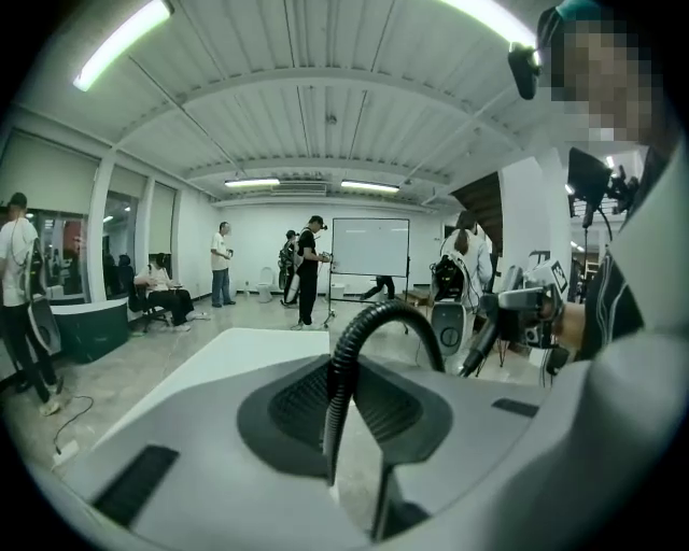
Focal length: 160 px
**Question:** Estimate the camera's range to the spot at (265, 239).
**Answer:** Approx. 153.8 inches.

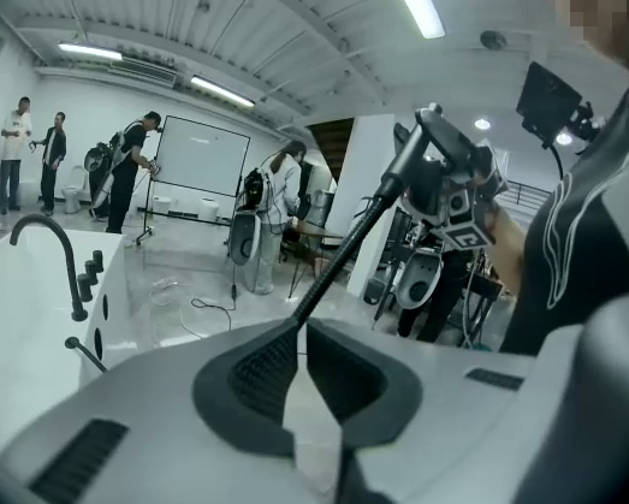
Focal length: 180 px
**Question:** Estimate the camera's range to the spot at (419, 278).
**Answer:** Approx. 43.7 inches.

